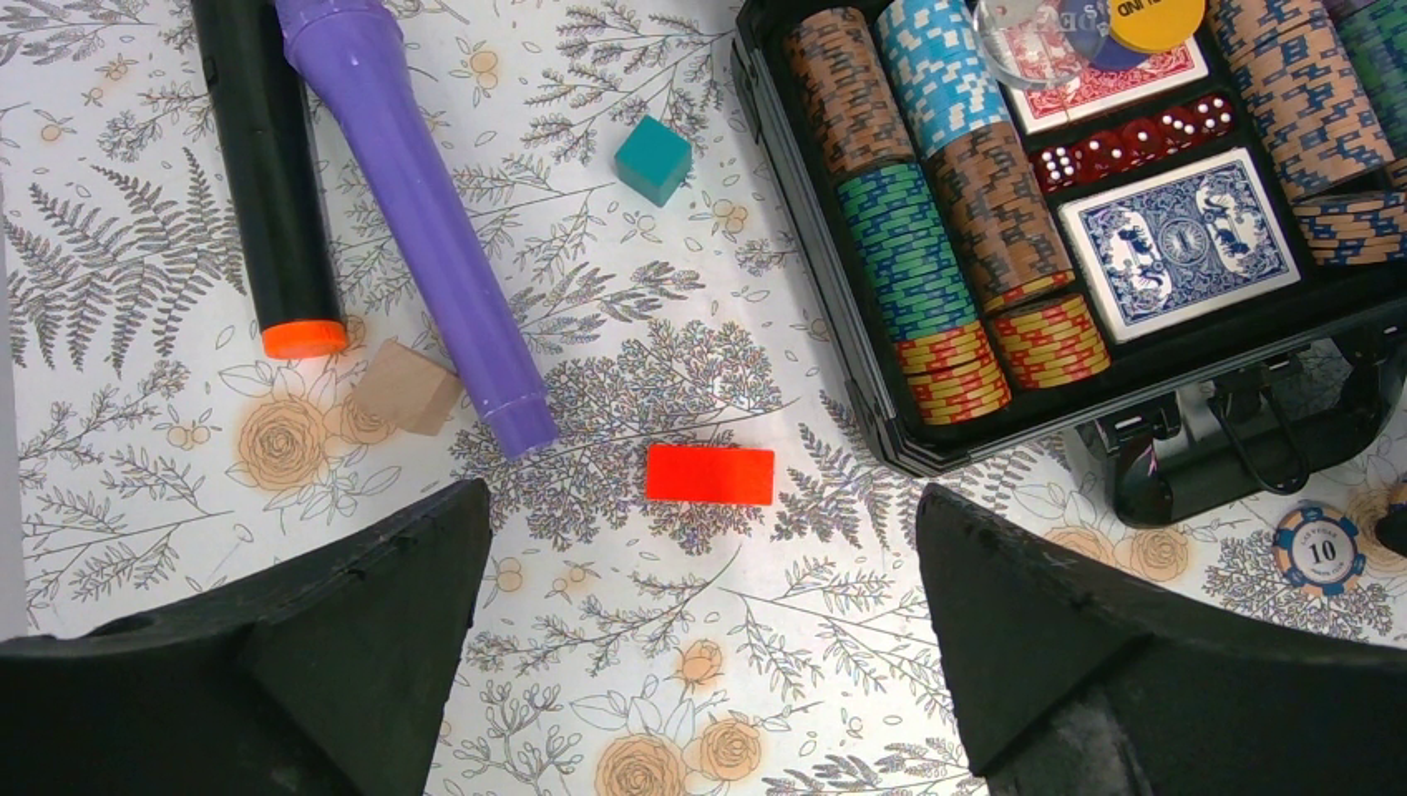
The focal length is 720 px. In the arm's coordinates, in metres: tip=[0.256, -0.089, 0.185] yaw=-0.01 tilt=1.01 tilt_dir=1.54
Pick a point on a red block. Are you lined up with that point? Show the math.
Red block: at (691, 473)
Where the gripper would land if lowered straight down: (691, 498)
Gap right in the picture ≈ 0.000 m
Gap up in the picture ≈ 0.010 m
Picture right, in the arm's axes = (cos(yaw), sin(yaw)) = (cos(-0.01), sin(-0.01)) = (1.000, -0.010)
Picture up, in the arm's axes = (-sin(yaw), cos(yaw)) = (0.010, 1.000)
Move = gap right * picture right + gap up * picture up = 0.000 * (1.000, -0.010) + 0.010 * (0.010, 1.000) = (0.000, 0.010) m
Target = tip + move = (0.256, -0.089) + (0.000, 0.010) = (0.256, -0.079) m
Length of the move = sqrt(0.000^2 + 0.010^2) = 0.010 m
Lined up (within 0.02 m)? 0.010 < 0.02, so yes
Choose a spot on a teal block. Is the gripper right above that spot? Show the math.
Teal block: at (652, 156)
Where the gripper would land if lowered straight down: (691, 498)
Gap right in the picture ≈ -0.017 m
Gap up in the picture ≈ 0.148 m
Picture right, in the arm's axes = (cos(yaw), sin(yaw)) = (cos(-0.01), sin(-0.01)) = (1.000, -0.010)
Picture up, in the arm's axes = (-sin(yaw), cos(yaw)) = (0.010, 1.000)
Move = gap right * picture right + gap up * picture up = -0.017 * (1.000, -0.010) + 0.148 * (0.010, 1.000) = (-0.016, 0.148) m
Target = tip + move = (0.256, -0.089) + (-0.016, 0.148) = (0.240, 0.059) m
Length of the move = sqrt((-0.016)^2 + 0.148^2) = 0.149 m
Lined up (within 0.02 m)? 0.149 >= 0.02, so no
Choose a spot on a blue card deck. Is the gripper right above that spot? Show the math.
Blue card deck: at (1175, 236)
Where the gripper would land if lowered straight down: (691, 498)
Gap right in the picture ≈ 0.213 m
Gap up in the picture ≈ 0.113 m
Picture right, in the arm's axes = (cos(yaw), sin(yaw)) = (cos(-0.01), sin(-0.01)) = (1.000, -0.010)
Picture up, in the arm's axes = (-sin(yaw), cos(yaw)) = (0.010, 1.000)
Move = gap right * picture right + gap up * picture up = 0.213 * (1.000, -0.010) + 0.113 * (0.010, 1.000) = (0.214, 0.111) m
Target = tip + move = (0.256, -0.089) + (0.214, 0.111) = (0.470, 0.022) m
Length of the move = sqrt(0.214^2 + 0.111^2) = 0.241 m
Lined up (within 0.02 m)? 0.241 >= 0.02, so no
